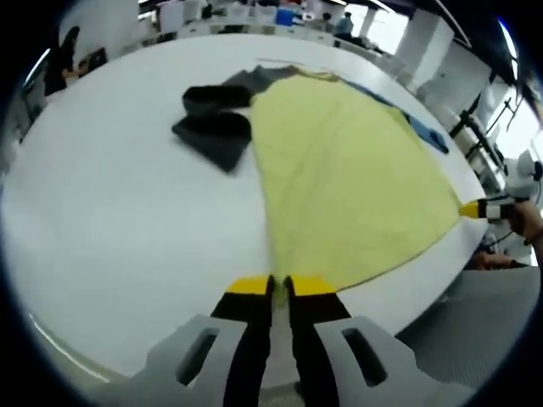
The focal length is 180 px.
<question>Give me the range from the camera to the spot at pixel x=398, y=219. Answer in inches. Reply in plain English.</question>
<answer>The depth of the spot at pixel x=398, y=219 is 6.5 inches.</answer>
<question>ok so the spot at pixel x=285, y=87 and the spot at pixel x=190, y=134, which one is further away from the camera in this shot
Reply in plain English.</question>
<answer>Out of the spot at pixel x=285, y=87 and the spot at pixel x=190, y=134, the one further from the camera is the spot at pixel x=285, y=87.</answer>
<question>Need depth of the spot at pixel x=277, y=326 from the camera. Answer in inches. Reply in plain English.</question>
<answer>Looking through the camera, the spot at pixel x=277, y=326 is about 4.1 inches away.</answer>
